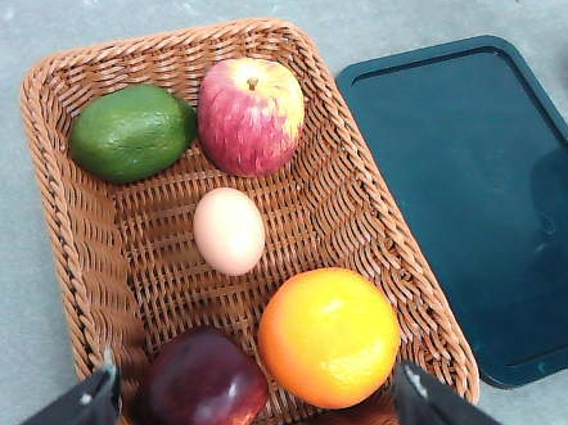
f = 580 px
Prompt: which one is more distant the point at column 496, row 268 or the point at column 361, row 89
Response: point at column 361, row 89

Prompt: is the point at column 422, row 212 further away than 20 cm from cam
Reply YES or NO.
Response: YES

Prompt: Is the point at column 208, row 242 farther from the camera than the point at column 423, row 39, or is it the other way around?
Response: point at column 423, row 39

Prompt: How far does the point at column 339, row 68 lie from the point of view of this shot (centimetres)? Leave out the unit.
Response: 48.8

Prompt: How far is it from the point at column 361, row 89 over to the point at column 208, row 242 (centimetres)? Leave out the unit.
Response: 20.2

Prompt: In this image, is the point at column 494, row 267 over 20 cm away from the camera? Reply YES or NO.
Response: YES

